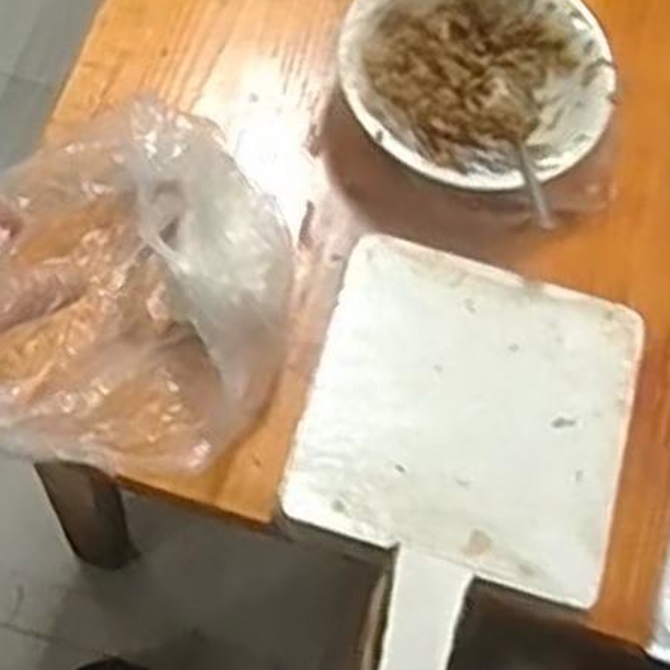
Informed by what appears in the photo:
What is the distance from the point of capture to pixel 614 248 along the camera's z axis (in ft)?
2.535

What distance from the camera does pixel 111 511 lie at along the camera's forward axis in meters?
1.176

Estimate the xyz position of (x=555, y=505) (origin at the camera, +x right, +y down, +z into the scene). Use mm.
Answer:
(120, 93, 673)

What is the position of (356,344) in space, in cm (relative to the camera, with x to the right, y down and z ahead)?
(1.2, 0.5, 68.4)

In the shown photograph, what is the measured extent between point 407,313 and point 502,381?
66 mm

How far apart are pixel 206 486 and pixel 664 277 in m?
0.322

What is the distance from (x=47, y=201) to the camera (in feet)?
2.288

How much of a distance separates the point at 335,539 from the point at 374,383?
89 millimetres

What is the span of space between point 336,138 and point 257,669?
28.51 inches

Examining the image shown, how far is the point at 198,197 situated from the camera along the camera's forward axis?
0.687 meters

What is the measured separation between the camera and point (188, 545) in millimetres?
1330

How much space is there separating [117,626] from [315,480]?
0.750 m

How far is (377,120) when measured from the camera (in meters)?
0.725

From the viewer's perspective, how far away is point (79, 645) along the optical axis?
132.5cm

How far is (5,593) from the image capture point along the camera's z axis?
1309 mm

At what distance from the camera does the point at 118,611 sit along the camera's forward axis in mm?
1328

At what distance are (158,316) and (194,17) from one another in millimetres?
218

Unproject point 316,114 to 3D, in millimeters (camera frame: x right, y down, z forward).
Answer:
(-12, -147, 779)
